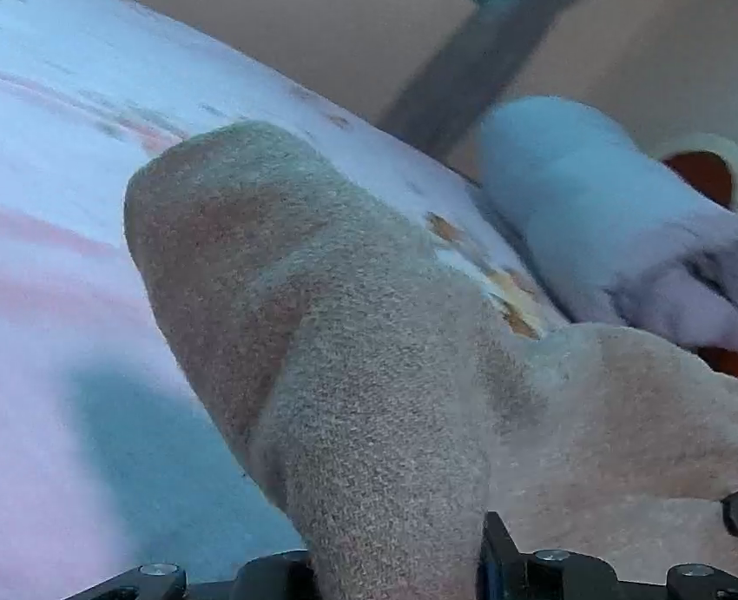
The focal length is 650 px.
1. What distance is the surface at x=708, y=284 from the camera at? Measure in m. Leave out the unit.
1.055
2. Which is closer: the surface at x=556, y=105, the surface at x=416, y=56?
surface at x=556, y=105
3. the depth at the surface at x=655, y=191? Measure in m. Leave out the unit.
0.995
4. Which sits closer to the camera, the surface at x=736, y=332 or the surface at x=461, y=206, in this frame?
surface at x=736, y=332
5. does the surface at x=36, y=211 exceed 0.72 m in distance from the camera
Answer yes or no.
No.
